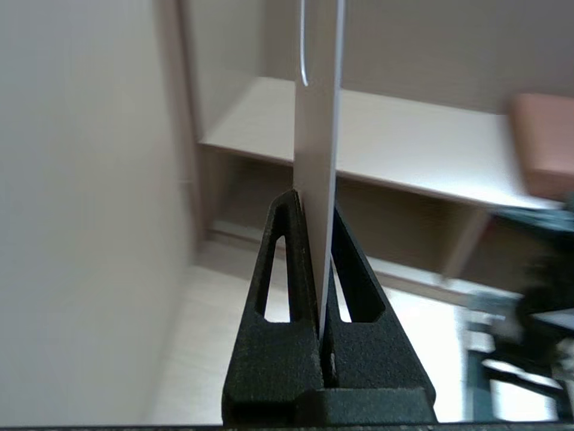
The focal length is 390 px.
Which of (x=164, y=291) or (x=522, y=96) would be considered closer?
(x=164, y=291)

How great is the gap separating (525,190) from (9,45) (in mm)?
1097

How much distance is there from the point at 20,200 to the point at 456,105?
130.9cm

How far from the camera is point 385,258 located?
4.164 ft

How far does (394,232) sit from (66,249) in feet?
3.493

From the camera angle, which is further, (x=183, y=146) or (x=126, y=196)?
(x=183, y=146)

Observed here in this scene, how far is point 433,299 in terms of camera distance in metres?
1.225

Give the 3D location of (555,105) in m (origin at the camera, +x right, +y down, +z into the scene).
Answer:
(0.790, -0.324, 1.193)

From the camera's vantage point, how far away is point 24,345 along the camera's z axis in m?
0.458

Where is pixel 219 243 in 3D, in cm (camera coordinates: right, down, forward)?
(-23.7, 10.0, 133.7)

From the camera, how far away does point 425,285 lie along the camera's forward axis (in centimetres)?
121.4

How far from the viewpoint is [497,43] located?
119.6cm

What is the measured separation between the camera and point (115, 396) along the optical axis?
73.3cm

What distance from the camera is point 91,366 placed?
24.69 inches

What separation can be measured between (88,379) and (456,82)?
1.310 metres

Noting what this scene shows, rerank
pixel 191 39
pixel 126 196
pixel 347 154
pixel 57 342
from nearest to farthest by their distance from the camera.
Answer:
pixel 57 342, pixel 126 196, pixel 191 39, pixel 347 154

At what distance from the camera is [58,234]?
1.680 ft
